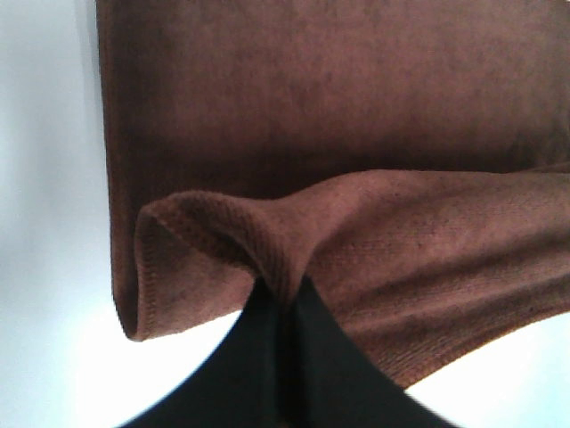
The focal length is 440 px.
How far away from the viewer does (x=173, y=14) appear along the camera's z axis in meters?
0.180

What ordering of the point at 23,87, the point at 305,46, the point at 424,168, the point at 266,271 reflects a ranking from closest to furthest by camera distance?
the point at 266,271 → the point at 23,87 → the point at 305,46 → the point at 424,168

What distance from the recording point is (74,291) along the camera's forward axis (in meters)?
0.178

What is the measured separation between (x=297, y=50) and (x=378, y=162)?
73 millimetres

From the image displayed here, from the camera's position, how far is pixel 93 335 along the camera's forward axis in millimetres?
184

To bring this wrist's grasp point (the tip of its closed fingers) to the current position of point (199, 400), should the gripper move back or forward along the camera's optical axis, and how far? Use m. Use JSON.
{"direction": "back", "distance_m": 0.056}

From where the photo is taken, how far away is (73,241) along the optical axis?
17.5cm

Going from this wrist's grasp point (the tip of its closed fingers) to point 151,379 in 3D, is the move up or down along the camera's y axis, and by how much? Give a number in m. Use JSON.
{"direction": "down", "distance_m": 0.051}

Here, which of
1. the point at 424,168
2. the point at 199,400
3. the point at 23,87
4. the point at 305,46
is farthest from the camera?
the point at 424,168

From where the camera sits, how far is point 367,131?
0.229m

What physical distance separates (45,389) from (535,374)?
35.3cm

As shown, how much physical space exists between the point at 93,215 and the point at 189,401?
0.131 metres

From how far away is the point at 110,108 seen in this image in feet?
0.571

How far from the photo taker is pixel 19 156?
163 mm

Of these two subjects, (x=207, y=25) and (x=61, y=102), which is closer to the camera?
(x=61, y=102)

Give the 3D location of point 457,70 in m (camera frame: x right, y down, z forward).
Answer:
(0.100, -0.071, 0.255)

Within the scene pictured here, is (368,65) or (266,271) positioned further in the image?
(368,65)

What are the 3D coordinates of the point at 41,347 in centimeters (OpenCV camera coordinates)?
(-9.5, 6.0, 17.5)

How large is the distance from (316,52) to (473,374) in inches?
9.88

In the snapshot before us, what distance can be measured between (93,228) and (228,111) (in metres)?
0.075

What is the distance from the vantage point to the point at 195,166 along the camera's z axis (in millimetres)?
190

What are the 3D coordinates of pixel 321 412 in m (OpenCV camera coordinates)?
(0.005, 0.030, 0.062)

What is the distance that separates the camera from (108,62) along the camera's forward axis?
0.567ft

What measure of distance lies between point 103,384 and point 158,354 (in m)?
0.025

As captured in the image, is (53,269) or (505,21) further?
(505,21)

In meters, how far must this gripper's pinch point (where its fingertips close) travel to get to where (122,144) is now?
0.099

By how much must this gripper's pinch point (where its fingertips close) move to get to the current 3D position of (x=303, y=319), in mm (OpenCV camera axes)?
(4, -5, -28)
